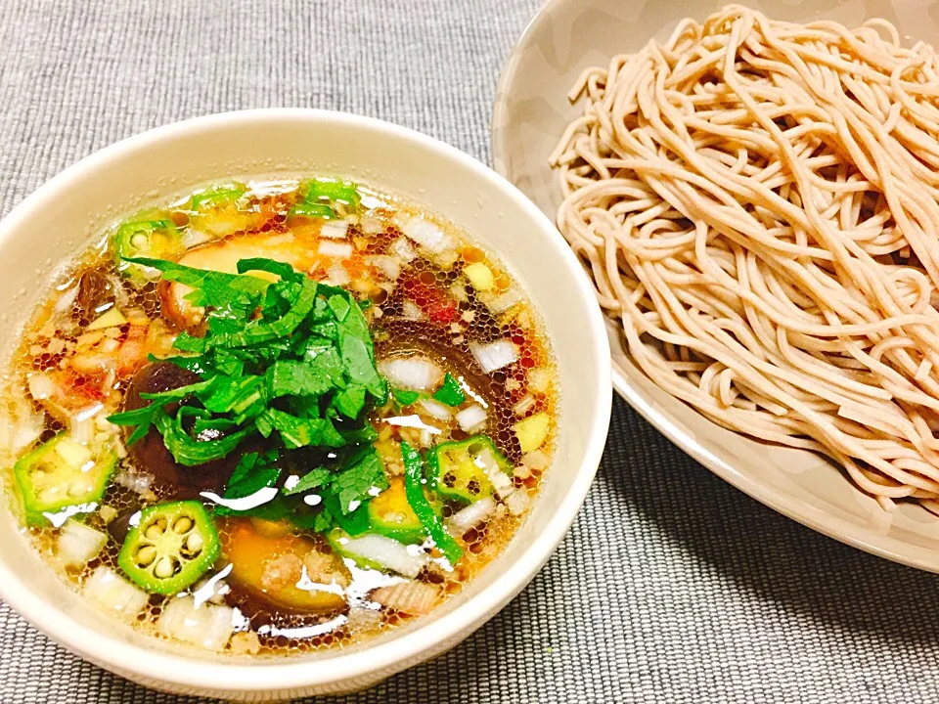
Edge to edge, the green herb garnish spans 7 centimetres.
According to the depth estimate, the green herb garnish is 24 centimetres from the camera.
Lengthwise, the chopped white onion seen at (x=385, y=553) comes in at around 2 centimetres.
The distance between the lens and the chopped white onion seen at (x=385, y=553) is 25 centimetres.
